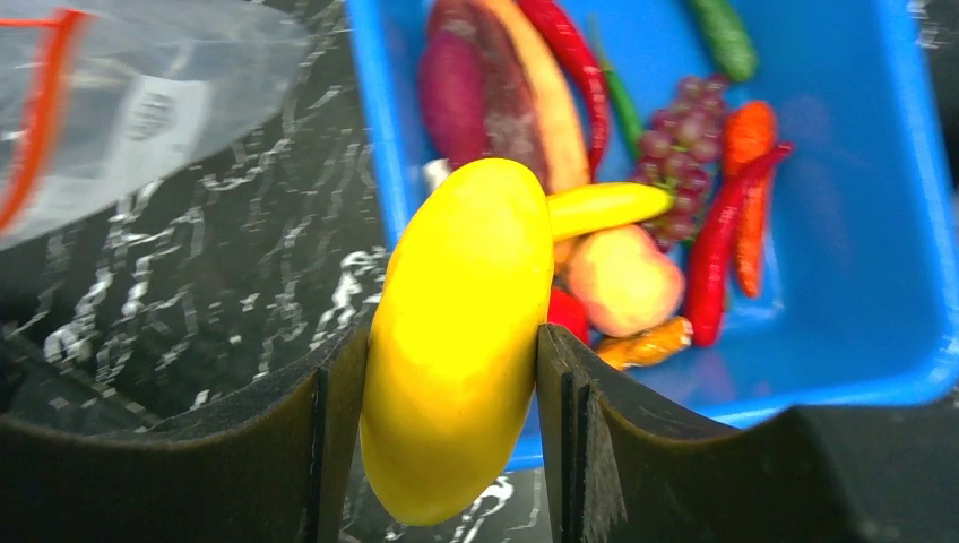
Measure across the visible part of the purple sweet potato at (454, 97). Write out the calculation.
True size ≈ 4.4 cm
Endpoints: (420, 101), (483, 95)
Size in the image = √((483 − 420)² + (101 − 95)²) = 63 px
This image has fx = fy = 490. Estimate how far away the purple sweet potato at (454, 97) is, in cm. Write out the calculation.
Depth = focal length × true size ÷ size in the image = 490 × 4.4 ÷ 63 = 34.2 cm
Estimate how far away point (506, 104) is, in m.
0.37
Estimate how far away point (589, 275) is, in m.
0.33
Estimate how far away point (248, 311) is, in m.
0.41
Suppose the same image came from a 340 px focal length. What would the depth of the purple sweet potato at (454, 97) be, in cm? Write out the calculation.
Depth = focal length × true size ÷ size in the image = 340 × 4.4 ÷ 63 = 23.7 cm
